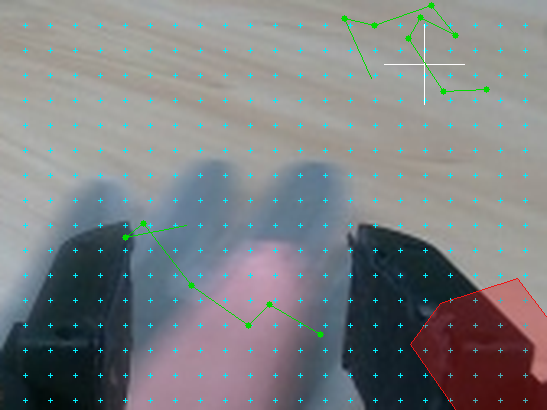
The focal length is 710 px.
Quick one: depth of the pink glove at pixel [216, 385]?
The pink glove at pixel [216, 385] has a depth from the camera of 6.5 inches.
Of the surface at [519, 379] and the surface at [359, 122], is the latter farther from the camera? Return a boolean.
True
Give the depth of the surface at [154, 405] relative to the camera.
The distance from the camera to the surface at [154, 405] is 6.4 inches.
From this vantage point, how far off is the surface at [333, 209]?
Measured from the camera, the surface at [333, 209] is 10.4 inches away.
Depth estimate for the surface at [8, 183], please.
From the lens, the surface at [8, 183] is about 10.3 inches away.
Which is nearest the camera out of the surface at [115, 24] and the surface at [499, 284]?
Depth-wise, of the surface at [115, 24] and the surface at [499, 284], the nearer is the surface at [499, 284].
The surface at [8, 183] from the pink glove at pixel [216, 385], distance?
The distance of the surface at [8, 183] from the pink glove at pixel [216, 385] is about 5.5 inches.
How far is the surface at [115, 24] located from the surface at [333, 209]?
Going straight from the surface at [115, 24] to the surface at [333, 209] covers 5.7 inches.
